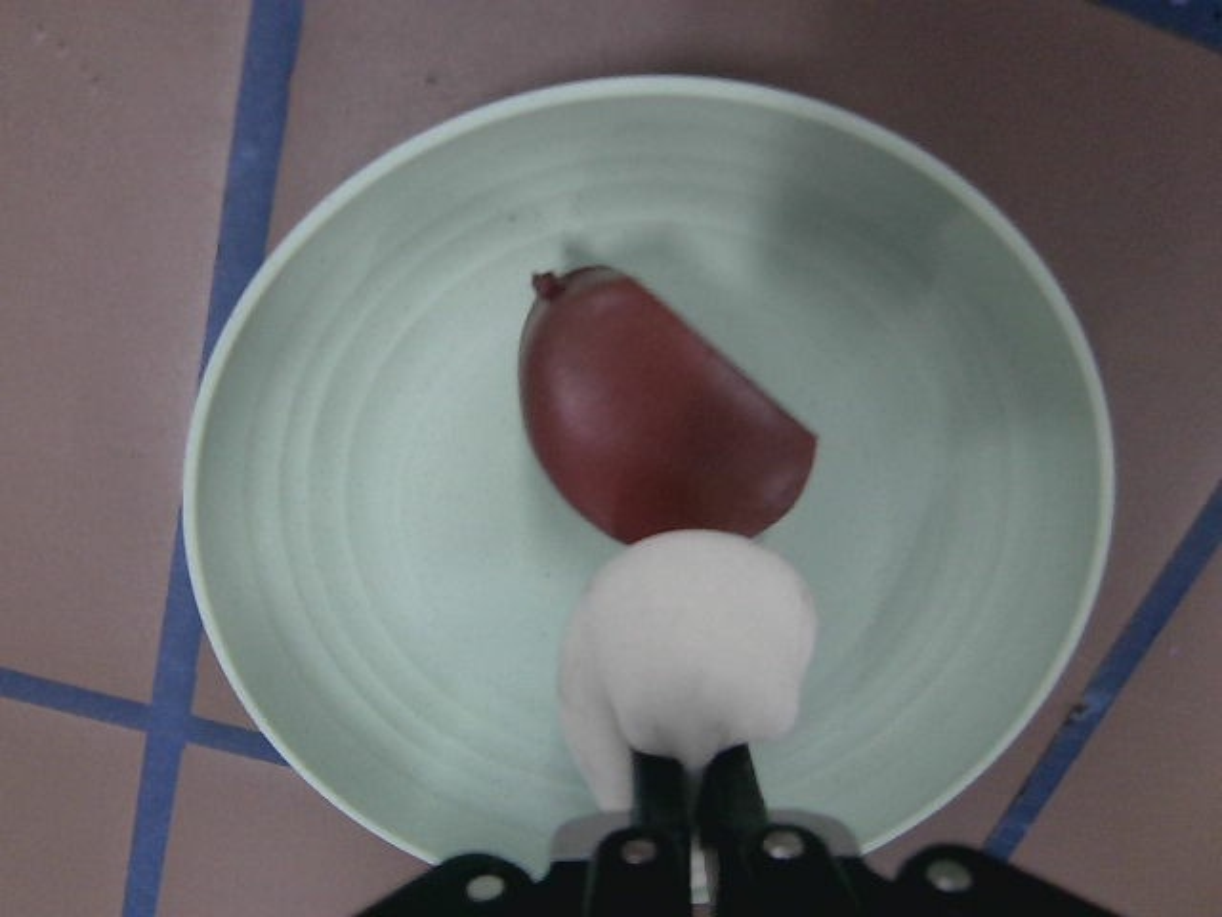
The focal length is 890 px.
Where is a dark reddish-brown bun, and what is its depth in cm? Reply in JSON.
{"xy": [650, 409], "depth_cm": 16.2}
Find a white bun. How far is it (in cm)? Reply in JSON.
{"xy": [688, 652], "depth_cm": 15.5}
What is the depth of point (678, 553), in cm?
16.6
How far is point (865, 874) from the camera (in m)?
0.115
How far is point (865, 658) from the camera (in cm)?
22.8
